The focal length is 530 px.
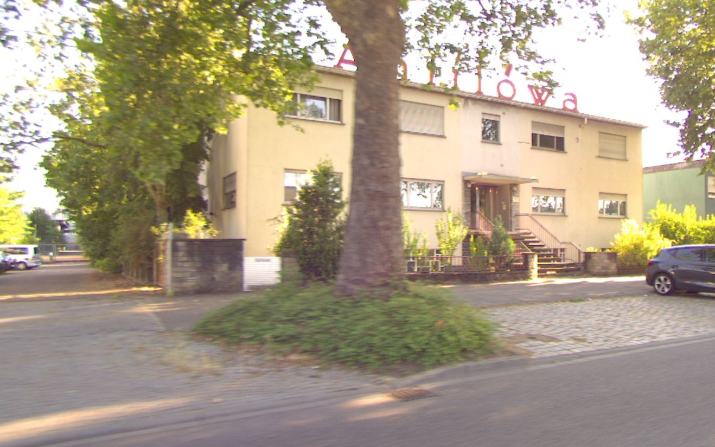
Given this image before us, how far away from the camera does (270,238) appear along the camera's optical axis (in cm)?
2026

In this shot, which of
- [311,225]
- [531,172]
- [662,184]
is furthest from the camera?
[662,184]

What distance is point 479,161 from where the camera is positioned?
24863 mm

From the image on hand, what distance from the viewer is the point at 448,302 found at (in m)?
8.16

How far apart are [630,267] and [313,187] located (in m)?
14.6

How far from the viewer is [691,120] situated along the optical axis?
1982 cm

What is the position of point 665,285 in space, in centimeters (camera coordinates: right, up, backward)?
(880, -169, -1462)

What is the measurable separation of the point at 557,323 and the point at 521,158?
58.0 feet

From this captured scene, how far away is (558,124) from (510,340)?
21.9 m

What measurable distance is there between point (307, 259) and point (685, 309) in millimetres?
9757

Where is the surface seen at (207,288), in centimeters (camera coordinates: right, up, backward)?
(-392, -165, -1432)

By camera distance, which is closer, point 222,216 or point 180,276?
point 180,276

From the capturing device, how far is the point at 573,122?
2787 cm

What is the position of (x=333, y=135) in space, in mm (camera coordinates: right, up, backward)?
(-960, 3354, -21519)

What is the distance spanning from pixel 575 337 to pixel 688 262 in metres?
7.90

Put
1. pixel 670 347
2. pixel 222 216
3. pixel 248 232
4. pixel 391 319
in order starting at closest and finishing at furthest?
pixel 391 319
pixel 670 347
pixel 248 232
pixel 222 216

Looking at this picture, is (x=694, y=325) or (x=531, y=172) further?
(x=531, y=172)

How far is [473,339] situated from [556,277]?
14217 mm

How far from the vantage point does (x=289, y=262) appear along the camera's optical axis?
1536cm

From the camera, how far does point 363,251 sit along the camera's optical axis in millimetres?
7845

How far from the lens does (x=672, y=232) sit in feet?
83.0

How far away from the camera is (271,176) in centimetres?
2034

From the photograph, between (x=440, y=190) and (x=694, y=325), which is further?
(x=440, y=190)
